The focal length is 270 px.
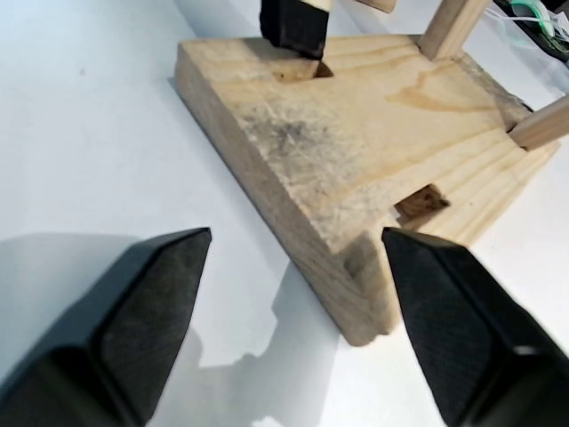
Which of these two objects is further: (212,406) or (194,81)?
(194,81)

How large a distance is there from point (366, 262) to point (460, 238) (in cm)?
5.3

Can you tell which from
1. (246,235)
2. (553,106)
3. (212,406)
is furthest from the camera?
(553,106)

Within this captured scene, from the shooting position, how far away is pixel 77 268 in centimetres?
8.2

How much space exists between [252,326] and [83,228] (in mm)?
65

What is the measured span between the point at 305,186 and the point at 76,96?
10.1 centimetres

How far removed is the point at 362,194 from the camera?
0.363 ft

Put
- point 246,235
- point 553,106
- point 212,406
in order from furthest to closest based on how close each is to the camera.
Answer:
1. point 553,106
2. point 246,235
3. point 212,406

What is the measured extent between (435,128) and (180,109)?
0.136m

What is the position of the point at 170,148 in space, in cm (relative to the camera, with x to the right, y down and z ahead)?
(-5.0, -3.3, 11.5)

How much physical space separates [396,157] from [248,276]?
3.52 inches

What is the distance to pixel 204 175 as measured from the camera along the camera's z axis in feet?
0.376

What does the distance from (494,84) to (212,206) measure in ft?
0.811

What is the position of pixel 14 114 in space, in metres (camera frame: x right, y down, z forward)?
(-0.101, -0.042, 0.098)

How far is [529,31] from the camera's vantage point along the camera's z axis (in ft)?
1.716

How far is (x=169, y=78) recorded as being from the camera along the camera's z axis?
0.132m

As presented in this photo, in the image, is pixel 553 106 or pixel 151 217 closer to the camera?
pixel 151 217

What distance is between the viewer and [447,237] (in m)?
0.116

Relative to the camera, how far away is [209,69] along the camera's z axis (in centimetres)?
11.3

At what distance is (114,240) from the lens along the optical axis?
0.296 feet

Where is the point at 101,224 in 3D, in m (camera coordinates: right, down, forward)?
(-0.063, -0.001, 0.091)

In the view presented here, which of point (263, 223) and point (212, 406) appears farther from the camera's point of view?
point (263, 223)

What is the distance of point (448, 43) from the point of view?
0.193m
